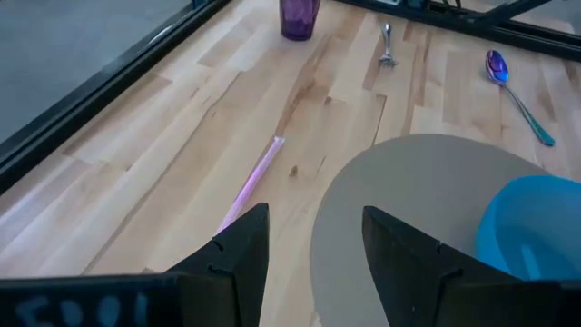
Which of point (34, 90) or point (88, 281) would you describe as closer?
point (88, 281)

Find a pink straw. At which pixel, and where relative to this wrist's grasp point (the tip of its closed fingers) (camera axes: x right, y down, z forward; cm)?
(251, 183), offset (-5.9, 0.1, 23.6)

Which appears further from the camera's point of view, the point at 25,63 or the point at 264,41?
the point at 25,63

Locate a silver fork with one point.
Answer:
(386, 45)

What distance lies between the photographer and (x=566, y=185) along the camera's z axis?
0.985 ft

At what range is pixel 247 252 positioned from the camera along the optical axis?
0.070 meters

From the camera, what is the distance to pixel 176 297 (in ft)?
0.118

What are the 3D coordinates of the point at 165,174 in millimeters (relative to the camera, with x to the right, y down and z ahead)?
(-149, 10, 343)

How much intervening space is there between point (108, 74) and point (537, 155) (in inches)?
24.42

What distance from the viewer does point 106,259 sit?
0.920 ft

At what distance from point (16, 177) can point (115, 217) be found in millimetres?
126

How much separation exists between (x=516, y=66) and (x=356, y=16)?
12.67 inches

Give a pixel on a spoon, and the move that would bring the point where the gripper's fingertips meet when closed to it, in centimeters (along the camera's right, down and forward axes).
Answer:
[497,68], offset (34.6, -18.9, 39.8)

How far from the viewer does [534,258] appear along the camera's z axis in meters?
0.314

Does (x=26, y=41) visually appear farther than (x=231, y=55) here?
Yes

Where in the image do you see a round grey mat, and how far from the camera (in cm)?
[399,200], 34.8 cm

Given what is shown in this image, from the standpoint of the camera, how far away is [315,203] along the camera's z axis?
33.7 centimetres

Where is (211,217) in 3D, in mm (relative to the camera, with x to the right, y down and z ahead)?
(-87, 55, 316)

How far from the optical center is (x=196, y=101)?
421 mm

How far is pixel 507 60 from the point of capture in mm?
558

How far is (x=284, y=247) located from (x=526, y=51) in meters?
0.634
